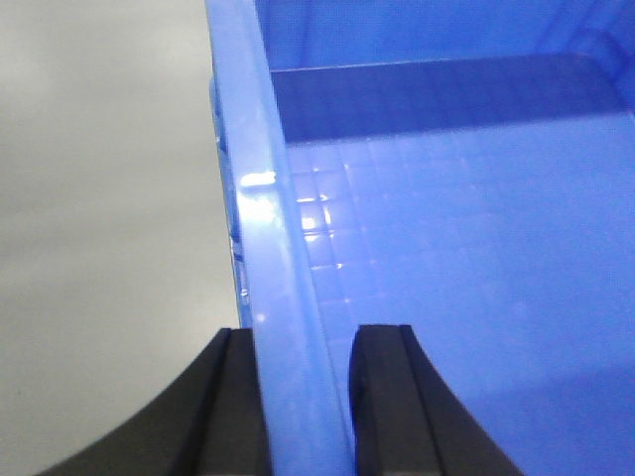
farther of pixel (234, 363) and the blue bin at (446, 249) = the blue bin at (446, 249)
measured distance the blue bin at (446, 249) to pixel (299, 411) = 22.0 cm
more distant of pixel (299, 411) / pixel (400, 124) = pixel (400, 124)
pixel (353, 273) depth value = 28.1 cm
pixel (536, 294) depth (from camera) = 28.8 cm
